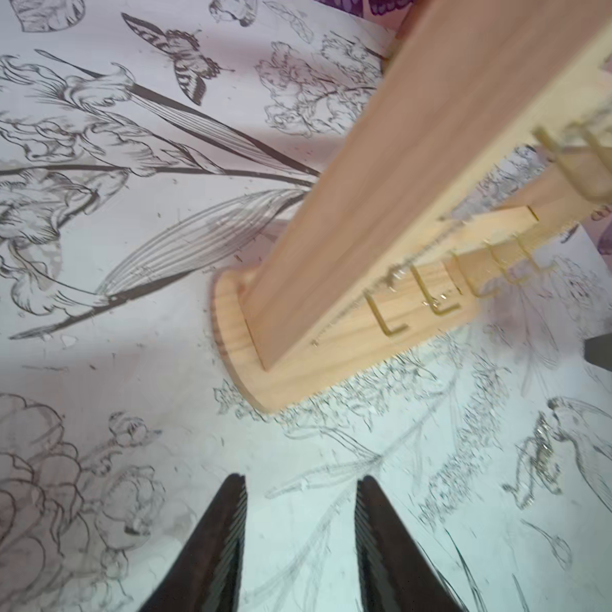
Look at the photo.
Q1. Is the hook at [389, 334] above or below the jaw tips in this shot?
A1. above

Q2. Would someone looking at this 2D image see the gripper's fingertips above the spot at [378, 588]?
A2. yes

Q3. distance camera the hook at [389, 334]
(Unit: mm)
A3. 249

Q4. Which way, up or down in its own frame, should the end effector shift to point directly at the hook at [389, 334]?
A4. down

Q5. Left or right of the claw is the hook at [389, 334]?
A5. right

